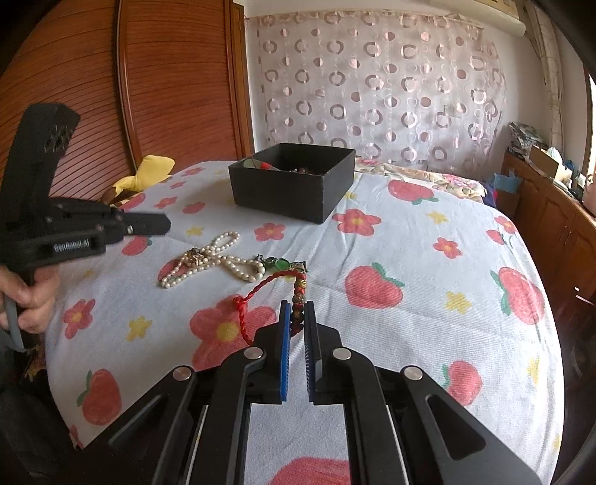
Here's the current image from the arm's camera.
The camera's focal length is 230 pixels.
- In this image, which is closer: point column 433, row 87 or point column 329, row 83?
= point column 433, row 87
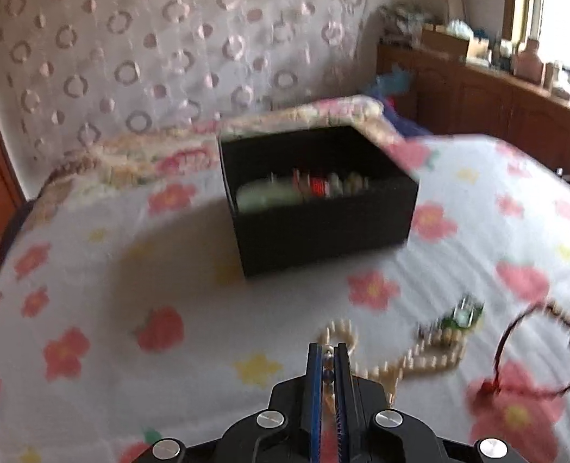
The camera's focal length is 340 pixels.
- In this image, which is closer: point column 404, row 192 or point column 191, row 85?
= point column 404, row 192
